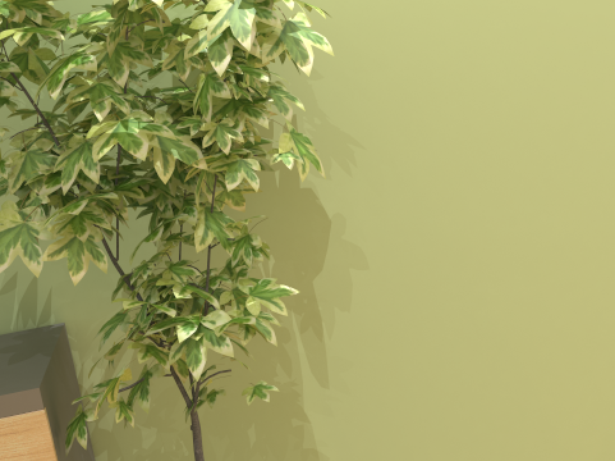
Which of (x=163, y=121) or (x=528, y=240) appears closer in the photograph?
(x=163, y=121)

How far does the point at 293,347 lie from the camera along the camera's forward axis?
2642 millimetres

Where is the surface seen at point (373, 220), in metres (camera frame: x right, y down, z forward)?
(0.15, -0.02, 2.61)

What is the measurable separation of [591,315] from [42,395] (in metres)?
1.31

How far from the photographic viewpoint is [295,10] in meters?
2.51

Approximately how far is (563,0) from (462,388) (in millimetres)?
943

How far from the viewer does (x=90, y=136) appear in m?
1.97

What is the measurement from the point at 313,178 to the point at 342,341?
0.39 m

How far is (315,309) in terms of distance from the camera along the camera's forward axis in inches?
104

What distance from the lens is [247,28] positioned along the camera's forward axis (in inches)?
75.1

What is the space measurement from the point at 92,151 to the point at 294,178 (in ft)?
2.34

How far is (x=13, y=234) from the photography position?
2093 mm

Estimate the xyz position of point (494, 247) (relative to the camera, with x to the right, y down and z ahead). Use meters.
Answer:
(0.44, 0.04, 2.65)

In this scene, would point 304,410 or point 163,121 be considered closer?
point 163,121

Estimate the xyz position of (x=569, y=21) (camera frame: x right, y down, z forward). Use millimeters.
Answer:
(605, -483, 2574)

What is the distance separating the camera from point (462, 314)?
267 cm

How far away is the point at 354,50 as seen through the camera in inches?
99.8

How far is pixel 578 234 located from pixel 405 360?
0.51 meters

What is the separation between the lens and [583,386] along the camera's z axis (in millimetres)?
2740

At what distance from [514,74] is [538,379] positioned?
0.74 meters

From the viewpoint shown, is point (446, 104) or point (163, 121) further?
point (446, 104)
